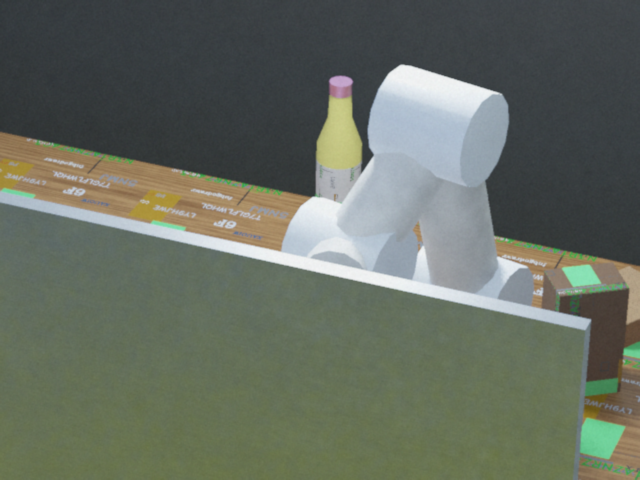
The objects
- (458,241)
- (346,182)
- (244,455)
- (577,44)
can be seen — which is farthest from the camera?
(577,44)

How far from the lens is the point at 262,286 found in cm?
273.2

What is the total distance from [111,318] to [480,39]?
127.5cm

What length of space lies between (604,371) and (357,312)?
72.3 cm

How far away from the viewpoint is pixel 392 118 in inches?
117.56

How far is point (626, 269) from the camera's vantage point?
3553 millimetres

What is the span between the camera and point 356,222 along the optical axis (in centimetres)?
303.2

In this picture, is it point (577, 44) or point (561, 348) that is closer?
point (561, 348)

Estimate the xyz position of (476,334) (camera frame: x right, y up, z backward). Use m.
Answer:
(0.153, -0.093, -2.665)

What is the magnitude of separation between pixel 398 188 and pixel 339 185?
0.616m

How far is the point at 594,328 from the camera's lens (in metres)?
3.312

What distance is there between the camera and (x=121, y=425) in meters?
2.889

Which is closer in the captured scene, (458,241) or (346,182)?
(458,241)

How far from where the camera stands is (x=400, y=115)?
117.39 inches

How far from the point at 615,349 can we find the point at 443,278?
300mm

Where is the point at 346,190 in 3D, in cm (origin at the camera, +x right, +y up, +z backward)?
(3.5, 6.6, -362.5)

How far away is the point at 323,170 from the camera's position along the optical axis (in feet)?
11.866

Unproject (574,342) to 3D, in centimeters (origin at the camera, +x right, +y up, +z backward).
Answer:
(24.6, -9.9, -262.7)

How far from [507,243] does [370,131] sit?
710 mm

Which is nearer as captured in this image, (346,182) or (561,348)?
(561,348)

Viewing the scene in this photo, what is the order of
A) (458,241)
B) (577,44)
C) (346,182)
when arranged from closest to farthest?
(458,241)
(346,182)
(577,44)

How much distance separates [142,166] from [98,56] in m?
0.432

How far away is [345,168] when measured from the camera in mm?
3607
